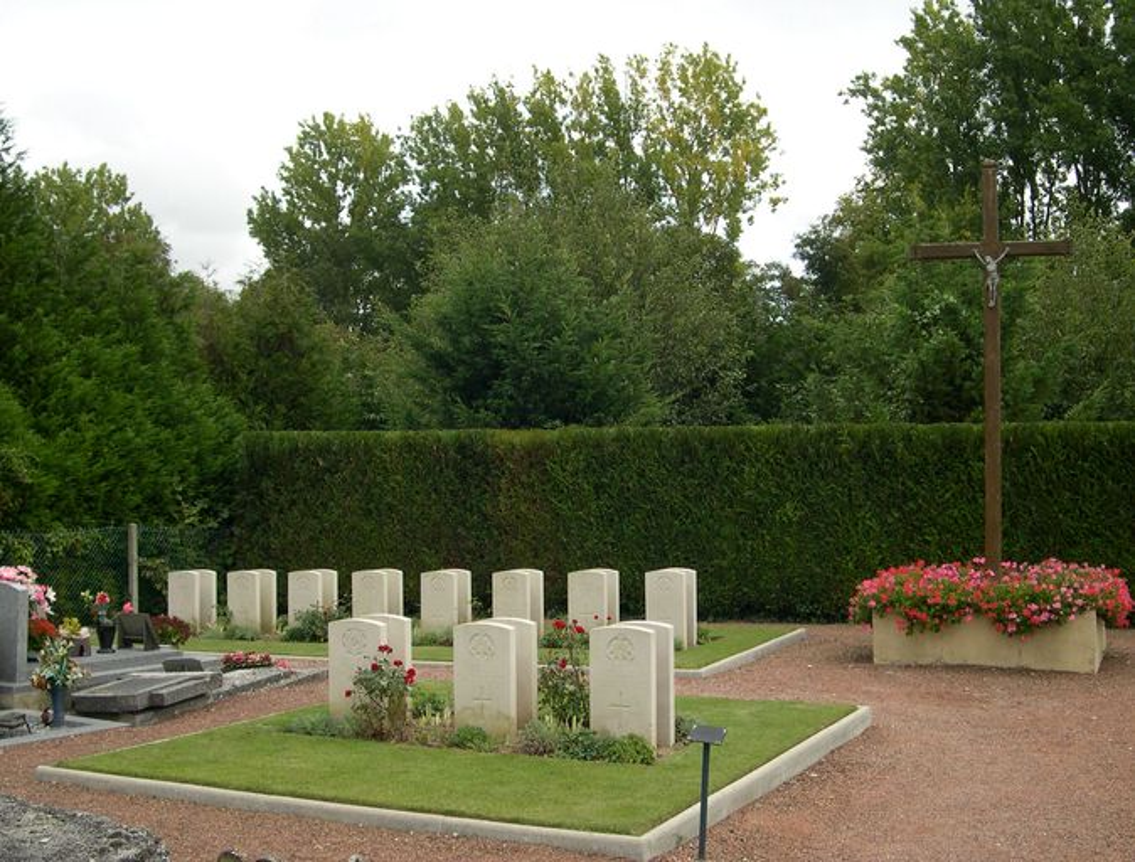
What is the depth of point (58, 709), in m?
12.523
